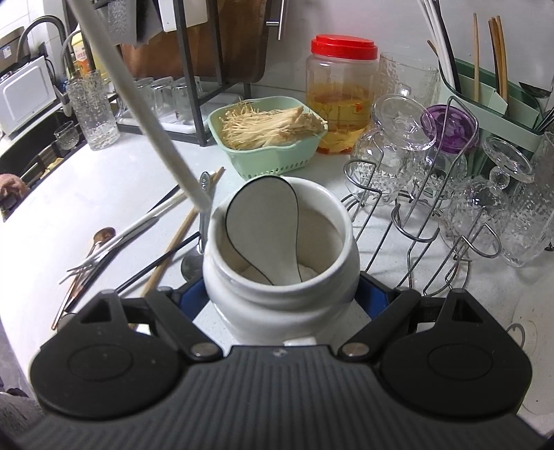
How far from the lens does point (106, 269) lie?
234mm

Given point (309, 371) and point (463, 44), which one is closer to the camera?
point (309, 371)

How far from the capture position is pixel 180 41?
0.262 meters

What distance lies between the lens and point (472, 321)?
2.47 inches

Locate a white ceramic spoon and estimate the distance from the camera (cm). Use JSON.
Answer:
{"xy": [263, 222], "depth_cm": 12.1}

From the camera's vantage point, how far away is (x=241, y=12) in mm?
305

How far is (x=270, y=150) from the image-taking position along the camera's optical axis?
0.881 ft

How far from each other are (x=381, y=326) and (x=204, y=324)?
17.8cm

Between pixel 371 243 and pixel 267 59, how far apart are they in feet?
1.206

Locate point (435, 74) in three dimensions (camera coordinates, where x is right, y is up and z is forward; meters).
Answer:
(0.183, 0.163, 0.229)

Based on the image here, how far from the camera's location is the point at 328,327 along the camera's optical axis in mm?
105

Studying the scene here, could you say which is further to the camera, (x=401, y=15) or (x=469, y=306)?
(x=401, y=15)

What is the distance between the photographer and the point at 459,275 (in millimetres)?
217

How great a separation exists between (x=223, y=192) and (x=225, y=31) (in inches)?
10.59

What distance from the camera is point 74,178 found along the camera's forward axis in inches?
14.09

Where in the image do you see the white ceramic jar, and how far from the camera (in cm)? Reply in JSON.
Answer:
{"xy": [277, 312], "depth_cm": 9.1}

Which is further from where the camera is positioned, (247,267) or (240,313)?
(247,267)

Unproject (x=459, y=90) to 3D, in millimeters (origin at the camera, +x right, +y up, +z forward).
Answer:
(206, 141, 216)

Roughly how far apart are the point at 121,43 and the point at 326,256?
19.03 inches
